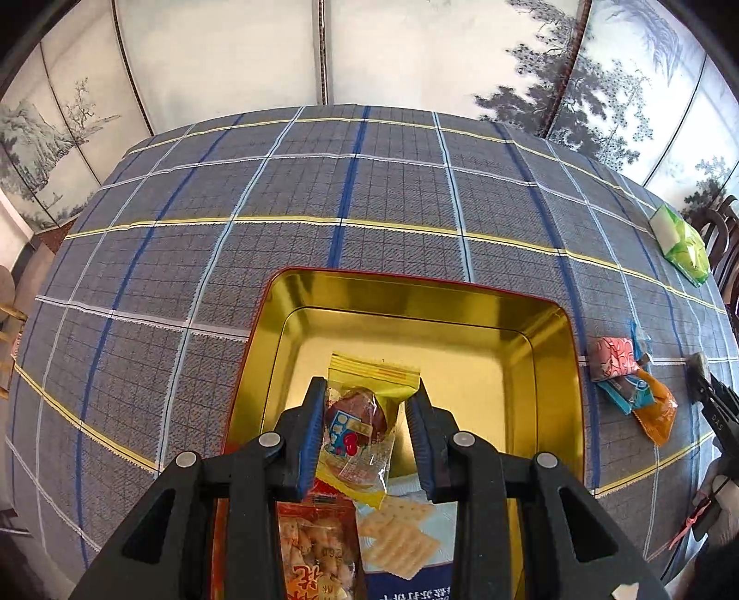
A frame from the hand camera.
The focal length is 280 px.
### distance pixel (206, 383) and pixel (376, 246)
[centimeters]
16.1 cm

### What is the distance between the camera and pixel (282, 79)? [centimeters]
42.6 cm

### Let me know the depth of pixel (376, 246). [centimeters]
21.8 cm

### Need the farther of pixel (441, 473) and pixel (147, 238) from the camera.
pixel (147, 238)

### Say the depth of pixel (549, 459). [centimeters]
6.2 cm

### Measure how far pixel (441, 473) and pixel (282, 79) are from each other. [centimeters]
67.5 cm

